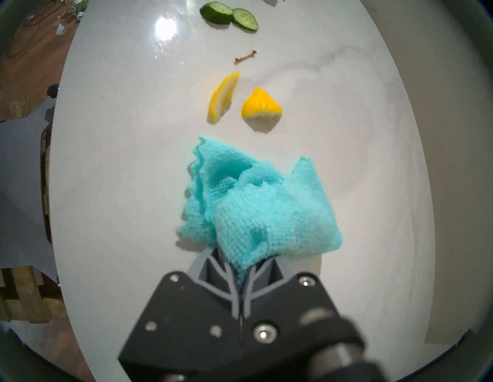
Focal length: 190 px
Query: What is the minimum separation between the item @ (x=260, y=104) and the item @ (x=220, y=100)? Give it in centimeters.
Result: 1.0 cm
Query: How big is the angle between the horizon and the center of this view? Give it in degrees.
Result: 57°
